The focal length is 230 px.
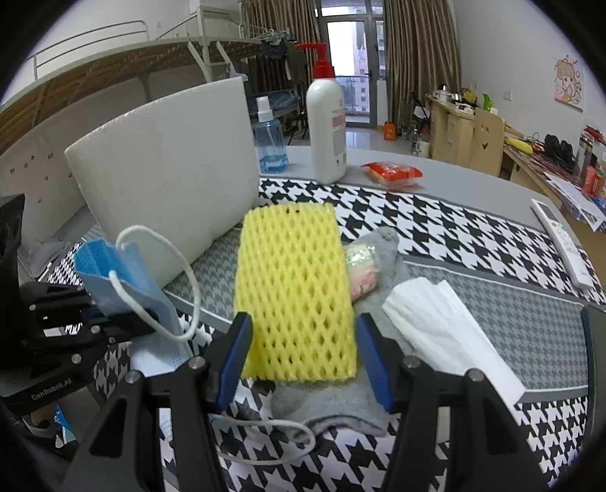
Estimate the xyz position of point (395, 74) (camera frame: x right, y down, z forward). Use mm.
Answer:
(1318, -2621, 2352)

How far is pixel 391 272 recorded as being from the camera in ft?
0.555

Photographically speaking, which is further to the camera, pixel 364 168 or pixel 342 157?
pixel 364 168

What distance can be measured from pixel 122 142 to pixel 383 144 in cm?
309.7

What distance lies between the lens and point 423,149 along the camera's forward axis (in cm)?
215.2

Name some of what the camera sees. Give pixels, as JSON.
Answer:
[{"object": "yellow foam net", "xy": [294, 291]}]

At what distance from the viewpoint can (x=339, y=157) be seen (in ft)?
0.948

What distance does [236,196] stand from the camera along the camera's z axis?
237mm

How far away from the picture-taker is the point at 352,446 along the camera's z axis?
97 mm

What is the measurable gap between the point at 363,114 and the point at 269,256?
3.962 m

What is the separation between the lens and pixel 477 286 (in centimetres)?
16.3

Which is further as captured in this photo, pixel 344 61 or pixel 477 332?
pixel 344 61

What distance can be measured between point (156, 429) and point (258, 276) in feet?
0.336

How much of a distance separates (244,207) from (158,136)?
0.433ft

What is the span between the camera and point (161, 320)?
0.377 ft

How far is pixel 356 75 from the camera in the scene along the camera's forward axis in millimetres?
2734

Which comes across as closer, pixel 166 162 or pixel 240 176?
pixel 166 162

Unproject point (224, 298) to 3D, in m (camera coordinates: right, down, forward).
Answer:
(-0.067, 0.034, 0.187)
